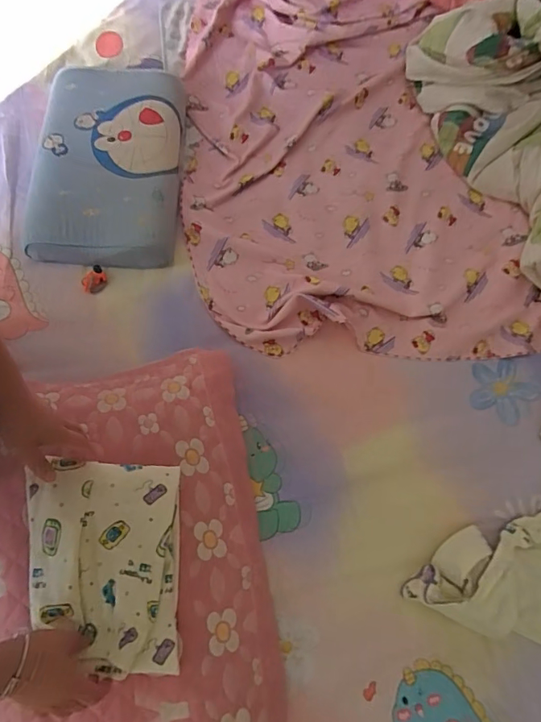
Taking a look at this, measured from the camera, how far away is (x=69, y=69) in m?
0.91

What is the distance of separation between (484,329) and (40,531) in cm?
79.2

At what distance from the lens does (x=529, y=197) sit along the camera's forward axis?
0.96 metres

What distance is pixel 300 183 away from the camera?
952mm

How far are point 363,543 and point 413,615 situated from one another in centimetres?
12.5

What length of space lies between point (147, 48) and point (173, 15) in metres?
0.10

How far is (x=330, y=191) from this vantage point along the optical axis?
951mm

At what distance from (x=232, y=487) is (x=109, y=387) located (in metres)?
0.25

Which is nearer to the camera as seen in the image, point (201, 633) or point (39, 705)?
point (39, 705)

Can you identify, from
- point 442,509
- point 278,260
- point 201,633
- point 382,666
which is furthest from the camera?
point 278,260

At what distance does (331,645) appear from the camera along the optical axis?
0.69 meters

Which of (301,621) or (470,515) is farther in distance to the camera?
(470,515)

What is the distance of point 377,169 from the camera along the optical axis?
0.97 metres

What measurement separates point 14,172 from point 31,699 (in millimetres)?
873

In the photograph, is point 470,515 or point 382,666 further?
point 470,515

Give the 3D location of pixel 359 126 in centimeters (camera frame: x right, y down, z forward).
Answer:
(17.3, -47.5, 100.8)

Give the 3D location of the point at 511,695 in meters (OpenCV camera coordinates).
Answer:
(0.342, 0.483, 0.692)

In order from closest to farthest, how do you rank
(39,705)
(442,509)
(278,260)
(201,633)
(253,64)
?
(39,705), (201,633), (442,509), (278,260), (253,64)

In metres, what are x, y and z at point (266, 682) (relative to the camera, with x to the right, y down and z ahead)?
(-0.008, 0.438, 0.614)

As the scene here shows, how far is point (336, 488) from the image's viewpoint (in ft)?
2.48

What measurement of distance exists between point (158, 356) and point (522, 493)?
64.1 cm

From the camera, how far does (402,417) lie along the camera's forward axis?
813 millimetres

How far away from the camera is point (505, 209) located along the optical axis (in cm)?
97.9
